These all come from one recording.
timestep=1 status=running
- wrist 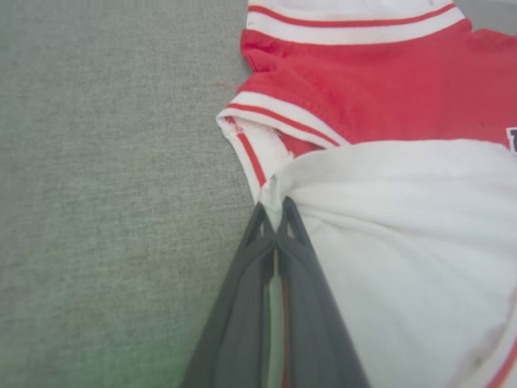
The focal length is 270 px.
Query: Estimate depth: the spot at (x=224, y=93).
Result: roughly 14.1 cm
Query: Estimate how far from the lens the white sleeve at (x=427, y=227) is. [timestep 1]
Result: roughly 10.6 cm
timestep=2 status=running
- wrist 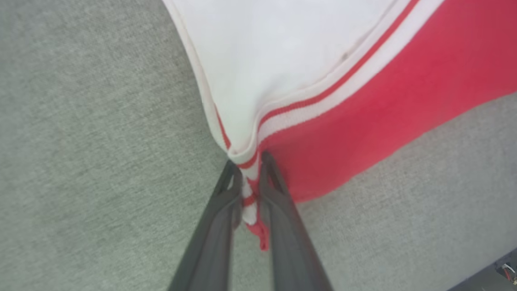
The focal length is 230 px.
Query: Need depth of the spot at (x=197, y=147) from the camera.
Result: roughly 10.6 cm
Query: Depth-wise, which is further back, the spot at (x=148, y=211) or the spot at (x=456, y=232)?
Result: the spot at (x=456, y=232)
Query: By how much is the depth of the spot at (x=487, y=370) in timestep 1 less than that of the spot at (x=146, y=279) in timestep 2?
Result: 3.2 cm
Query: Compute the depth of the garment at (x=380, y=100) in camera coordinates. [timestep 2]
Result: roughly 10.6 cm
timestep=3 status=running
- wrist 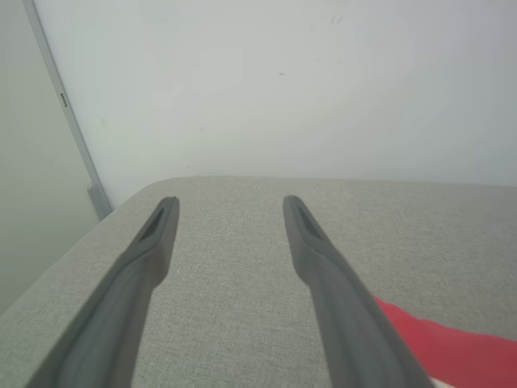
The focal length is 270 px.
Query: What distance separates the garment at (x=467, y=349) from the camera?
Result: roughly 20.0 cm
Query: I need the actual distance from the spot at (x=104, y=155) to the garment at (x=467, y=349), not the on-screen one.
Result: roughly 91.4 cm
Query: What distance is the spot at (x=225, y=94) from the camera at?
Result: roughly 61.9 cm
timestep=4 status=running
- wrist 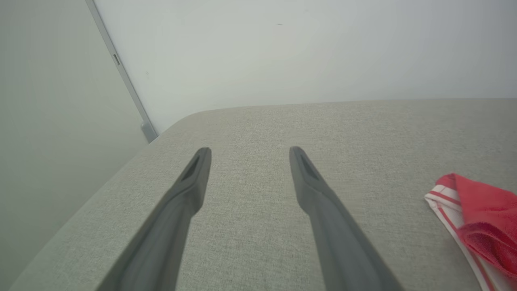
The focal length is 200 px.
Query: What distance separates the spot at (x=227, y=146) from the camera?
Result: roughly 34.7 cm
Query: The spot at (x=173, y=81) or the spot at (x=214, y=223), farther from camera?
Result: the spot at (x=173, y=81)
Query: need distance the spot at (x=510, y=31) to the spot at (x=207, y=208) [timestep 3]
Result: roughly 61.9 cm
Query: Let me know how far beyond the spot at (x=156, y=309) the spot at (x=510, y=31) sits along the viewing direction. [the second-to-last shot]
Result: roughly 19.3 cm
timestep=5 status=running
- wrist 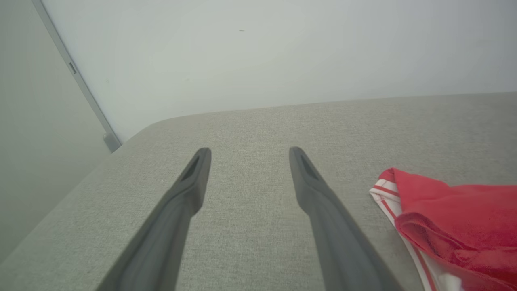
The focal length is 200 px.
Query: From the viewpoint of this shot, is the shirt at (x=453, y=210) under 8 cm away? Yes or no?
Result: no
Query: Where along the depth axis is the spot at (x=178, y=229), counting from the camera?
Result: roughly 6.9 cm
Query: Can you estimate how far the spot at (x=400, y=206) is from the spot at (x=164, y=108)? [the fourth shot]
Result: roughly 86.1 cm
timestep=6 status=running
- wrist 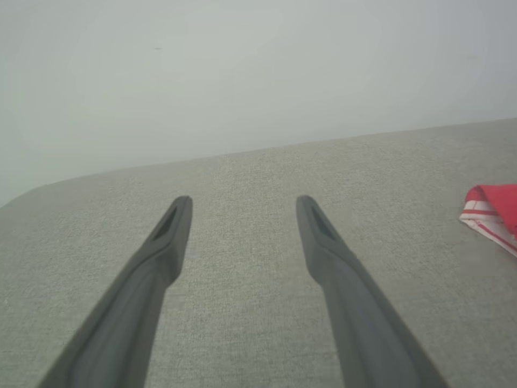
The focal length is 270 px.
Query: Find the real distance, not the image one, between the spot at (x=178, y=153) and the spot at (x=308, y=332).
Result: roughly 53.3 cm
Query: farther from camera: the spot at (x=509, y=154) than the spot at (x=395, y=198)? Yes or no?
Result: yes
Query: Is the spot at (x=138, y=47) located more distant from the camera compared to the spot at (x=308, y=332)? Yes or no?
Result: yes
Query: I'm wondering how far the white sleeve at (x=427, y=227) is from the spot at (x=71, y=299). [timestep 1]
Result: roughly 13.9 cm
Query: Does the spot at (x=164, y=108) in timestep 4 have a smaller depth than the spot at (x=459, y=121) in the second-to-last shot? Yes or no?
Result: no
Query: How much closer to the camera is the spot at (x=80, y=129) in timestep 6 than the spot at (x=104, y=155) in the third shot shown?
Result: 22.7 cm
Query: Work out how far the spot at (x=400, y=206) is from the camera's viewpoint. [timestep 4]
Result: roughly 19.8 cm
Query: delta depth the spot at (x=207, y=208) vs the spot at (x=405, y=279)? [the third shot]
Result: roughly 14.9 cm
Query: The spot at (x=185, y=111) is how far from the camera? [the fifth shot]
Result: roughly 73.4 cm
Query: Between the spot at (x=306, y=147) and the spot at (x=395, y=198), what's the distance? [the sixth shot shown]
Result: roughly 18.1 cm
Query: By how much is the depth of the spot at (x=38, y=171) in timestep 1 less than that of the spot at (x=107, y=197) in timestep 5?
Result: 16.9 cm
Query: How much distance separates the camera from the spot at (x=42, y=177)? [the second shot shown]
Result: roughly 10.2 cm
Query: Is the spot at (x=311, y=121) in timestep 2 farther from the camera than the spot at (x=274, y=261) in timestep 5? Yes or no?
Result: no
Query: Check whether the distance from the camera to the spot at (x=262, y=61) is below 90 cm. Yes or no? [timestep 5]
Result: yes
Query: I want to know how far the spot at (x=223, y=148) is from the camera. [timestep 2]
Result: roughly 10.4 cm
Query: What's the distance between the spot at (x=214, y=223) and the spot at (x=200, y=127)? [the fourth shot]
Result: roughly 26.6 cm
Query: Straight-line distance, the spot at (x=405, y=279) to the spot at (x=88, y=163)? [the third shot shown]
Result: roughly 89.3 cm
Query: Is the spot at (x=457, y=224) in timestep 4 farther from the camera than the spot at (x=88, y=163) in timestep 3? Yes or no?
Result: no
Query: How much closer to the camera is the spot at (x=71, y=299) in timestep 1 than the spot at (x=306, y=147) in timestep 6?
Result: 32.5 cm
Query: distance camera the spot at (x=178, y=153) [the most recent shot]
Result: roughly 62.2 cm
